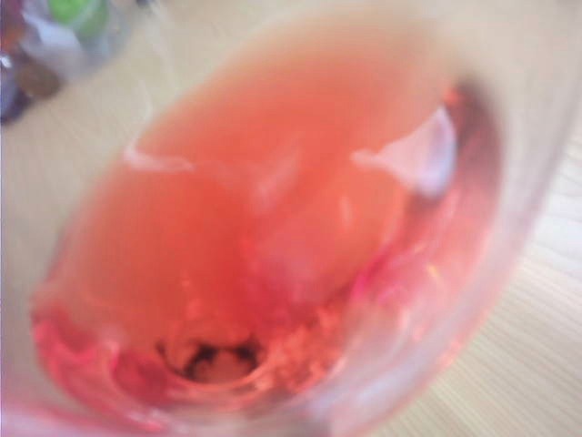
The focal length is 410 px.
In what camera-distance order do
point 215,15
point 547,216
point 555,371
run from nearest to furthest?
point 555,371 → point 547,216 → point 215,15

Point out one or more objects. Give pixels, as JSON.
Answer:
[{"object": "bowl", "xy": [273, 237]}]

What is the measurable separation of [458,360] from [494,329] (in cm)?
2.5

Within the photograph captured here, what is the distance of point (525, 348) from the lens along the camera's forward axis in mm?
208

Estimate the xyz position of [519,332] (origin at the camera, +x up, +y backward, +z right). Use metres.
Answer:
(-0.059, -0.213, 0.114)

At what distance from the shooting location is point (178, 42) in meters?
0.594

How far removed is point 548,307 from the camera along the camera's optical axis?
0.213m

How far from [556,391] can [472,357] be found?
3.9cm

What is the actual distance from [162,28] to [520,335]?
0.644 meters

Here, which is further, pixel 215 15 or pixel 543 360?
pixel 215 15

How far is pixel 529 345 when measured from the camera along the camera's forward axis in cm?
20.8

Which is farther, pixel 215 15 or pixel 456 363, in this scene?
pixel 215 15

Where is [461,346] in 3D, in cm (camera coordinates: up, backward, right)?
(-6.9, -22.2, 8.8)

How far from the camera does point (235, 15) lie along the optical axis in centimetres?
55.5

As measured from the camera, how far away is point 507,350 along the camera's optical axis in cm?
21.1

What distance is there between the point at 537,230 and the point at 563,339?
6.1 centimetres

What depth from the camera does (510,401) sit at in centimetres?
20.0

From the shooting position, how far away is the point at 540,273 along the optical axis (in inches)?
8.77
